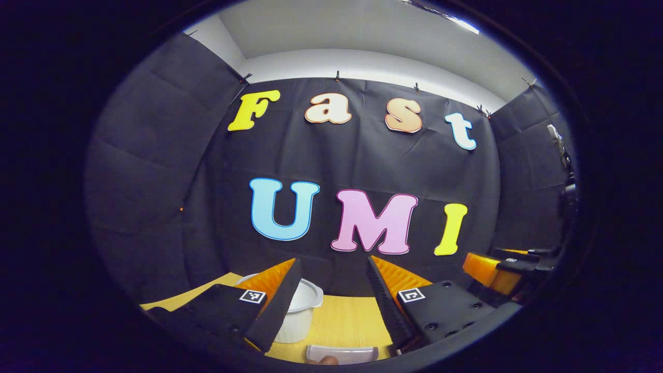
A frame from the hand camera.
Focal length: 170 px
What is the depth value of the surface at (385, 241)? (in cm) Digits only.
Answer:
47.9
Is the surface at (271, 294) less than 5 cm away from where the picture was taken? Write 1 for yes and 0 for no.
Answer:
0
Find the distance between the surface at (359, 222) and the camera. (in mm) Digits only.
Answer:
489
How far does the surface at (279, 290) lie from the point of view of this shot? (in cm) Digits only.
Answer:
8.5
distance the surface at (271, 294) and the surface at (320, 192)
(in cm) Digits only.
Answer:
44.7
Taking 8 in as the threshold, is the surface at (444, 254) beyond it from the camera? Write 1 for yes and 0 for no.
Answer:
1
